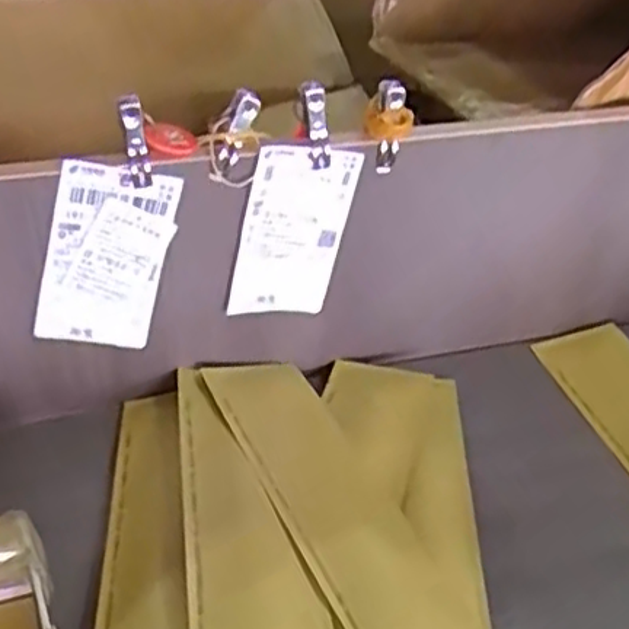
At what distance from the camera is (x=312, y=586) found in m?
0.45

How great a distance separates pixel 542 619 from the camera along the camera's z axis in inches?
19.42

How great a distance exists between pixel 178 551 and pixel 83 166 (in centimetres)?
24.0

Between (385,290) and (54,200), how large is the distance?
248mm

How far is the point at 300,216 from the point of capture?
1.855ft

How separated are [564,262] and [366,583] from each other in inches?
12.56

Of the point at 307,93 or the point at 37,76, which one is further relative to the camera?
the point at 37,76

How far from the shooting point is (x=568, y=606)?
19.77 inches

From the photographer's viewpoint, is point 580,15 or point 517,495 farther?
point 580,15

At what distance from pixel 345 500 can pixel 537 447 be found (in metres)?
0.16

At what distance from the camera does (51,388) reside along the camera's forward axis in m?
0.59

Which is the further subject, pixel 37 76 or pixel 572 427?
pixel 37 76

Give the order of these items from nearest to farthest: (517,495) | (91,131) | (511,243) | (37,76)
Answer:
(517,495) < (511,243) < (37,76) < (91,131)

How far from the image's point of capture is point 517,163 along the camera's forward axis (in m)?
0.58

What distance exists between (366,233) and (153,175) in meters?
0.16

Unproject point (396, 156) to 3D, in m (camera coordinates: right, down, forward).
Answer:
(0.056, -0.107, 0.560)

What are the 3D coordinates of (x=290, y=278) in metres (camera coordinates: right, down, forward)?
(-0.017, -0.026, 0.596)

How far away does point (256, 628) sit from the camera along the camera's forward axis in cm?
42.4

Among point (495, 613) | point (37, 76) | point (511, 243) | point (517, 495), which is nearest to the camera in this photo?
point (495, 613)

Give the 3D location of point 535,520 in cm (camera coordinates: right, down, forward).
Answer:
(14.8, 13.8, 54.6)

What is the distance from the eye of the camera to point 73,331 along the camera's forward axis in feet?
1.84

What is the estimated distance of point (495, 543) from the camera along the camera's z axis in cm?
52.7

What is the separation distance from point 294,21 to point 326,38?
0.08 m
